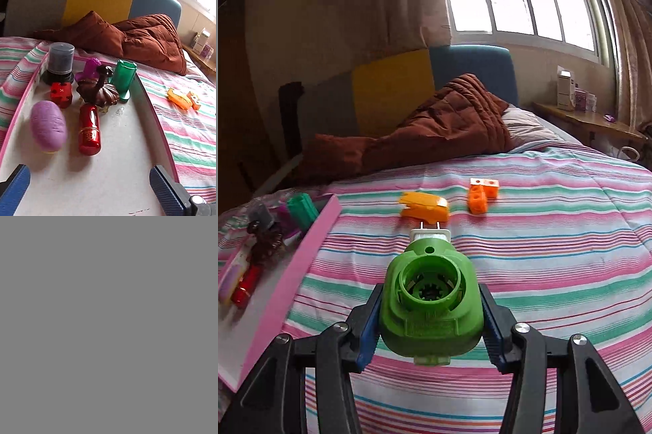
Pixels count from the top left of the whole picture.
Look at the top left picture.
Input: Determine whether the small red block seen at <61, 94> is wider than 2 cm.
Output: yes
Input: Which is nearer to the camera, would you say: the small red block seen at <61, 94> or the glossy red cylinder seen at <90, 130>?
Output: the glossy red cylinder
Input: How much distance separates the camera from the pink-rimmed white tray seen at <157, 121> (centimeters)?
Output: 21.6 cm
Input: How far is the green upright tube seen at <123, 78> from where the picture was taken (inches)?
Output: 10.5 in
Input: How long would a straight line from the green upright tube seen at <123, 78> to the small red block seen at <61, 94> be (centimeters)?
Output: 11.4 cm
